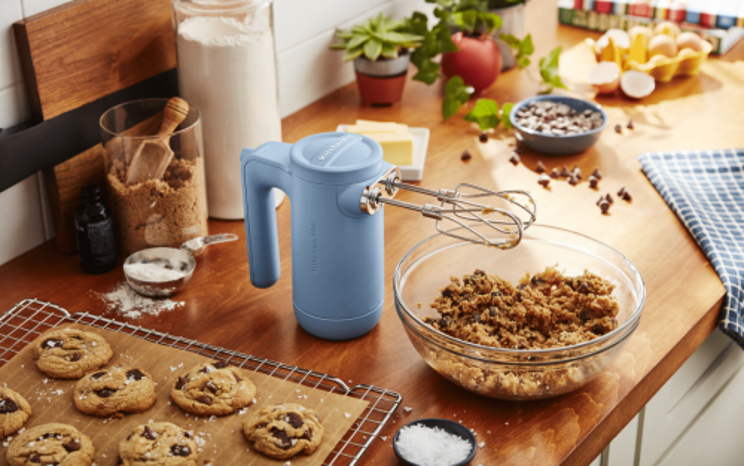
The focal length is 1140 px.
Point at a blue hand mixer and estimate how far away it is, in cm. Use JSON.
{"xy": [348, 225], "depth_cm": 107.4}
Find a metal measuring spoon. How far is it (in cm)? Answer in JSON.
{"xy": [168, 265], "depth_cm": 121.9}
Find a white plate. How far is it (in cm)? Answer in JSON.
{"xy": [417, 154], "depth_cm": 146.3}
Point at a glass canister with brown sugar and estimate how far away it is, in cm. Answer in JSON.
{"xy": [155, 173], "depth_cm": 120.5}
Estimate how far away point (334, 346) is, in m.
1.132
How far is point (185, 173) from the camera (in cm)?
122.0
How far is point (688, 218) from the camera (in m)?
1.313
